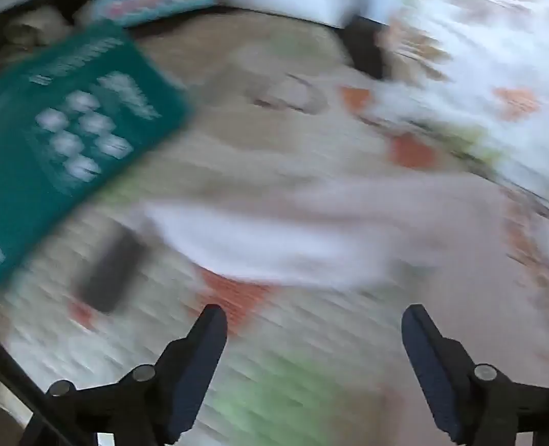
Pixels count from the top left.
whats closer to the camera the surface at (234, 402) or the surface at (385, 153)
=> The surface at (234, 402) is closer.
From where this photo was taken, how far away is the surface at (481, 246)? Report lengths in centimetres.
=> Around 32.9 centimetres.
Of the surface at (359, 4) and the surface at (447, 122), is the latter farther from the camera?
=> no
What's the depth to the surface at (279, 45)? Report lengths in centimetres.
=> The surface at (279, 45) sits about 53.0 centimetres away.
